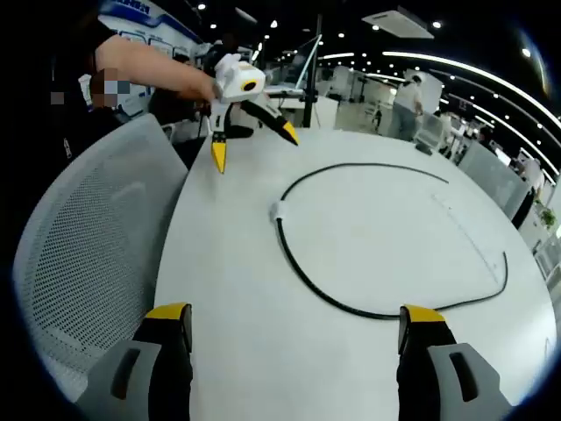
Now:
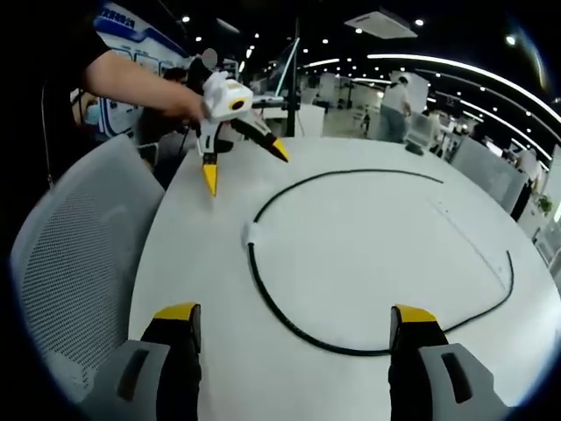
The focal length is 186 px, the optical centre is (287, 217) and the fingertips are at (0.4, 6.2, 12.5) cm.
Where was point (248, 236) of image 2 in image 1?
[277, 212]
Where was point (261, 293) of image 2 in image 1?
[289, 261]
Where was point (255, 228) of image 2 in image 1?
[283, 205]
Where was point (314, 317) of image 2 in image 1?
[333, 285]
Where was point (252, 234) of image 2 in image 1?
[280, 210]
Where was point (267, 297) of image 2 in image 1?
[295, 264]
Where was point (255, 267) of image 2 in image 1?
[284, 239]
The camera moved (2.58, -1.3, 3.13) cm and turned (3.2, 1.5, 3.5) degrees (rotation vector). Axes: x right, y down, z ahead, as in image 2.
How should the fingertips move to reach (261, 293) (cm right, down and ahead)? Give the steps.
Same point in image 1: (289, 261)
Lens distortion: too large to triangulate
Depth ~ 18.2 cm
Right of the camera ~ -2.7 cm
Down from the camera ~ 7.9 cm
From the fingertips = (right, down, depth) - fingertips = (-2.7, 7.9, 18.2) - (0.4, 6.2, 12.5) = (-3.1, 1.7, 5.7) cm
Would the fingertips close on that exact spot? no
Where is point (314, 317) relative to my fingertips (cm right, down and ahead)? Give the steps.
Same point in image 1: (333, 285)
Lens distortion: too large to triangulate
Depth ~ 16.2 cm
Right of the camera ~ 2.6 cm
Down from the camera ~ 9.8 cm
From the fingertips = (right, down, depth) - fingertips = (2.6, 9.8, 16.2) - (0.4, 6.2, 12.5) = (2.2, 3.6, 3.7) cm
Would the fingertips close on that exact spot? no
